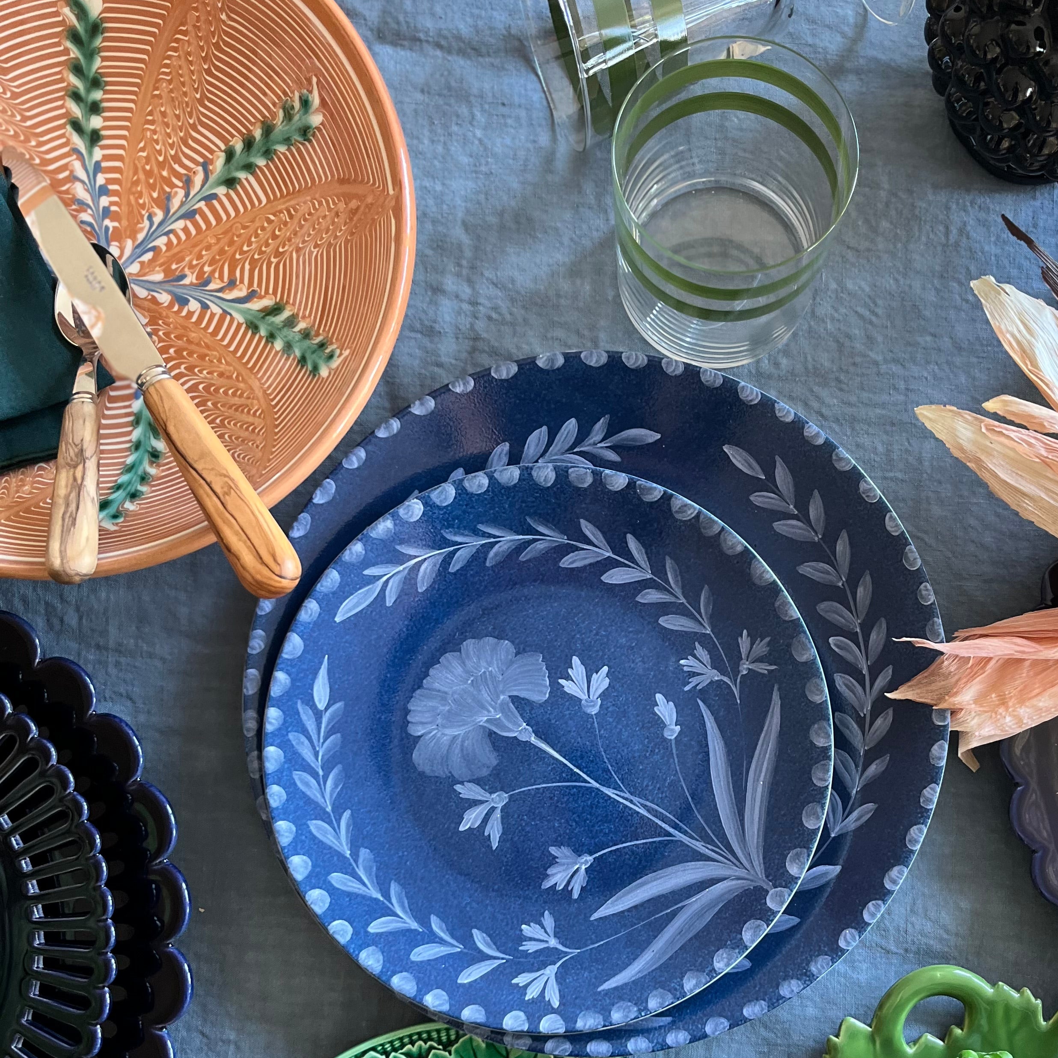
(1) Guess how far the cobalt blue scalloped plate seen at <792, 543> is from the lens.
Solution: approximately 60.3 cm
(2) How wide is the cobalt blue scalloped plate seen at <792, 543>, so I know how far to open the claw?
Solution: approximately 25.4 cm
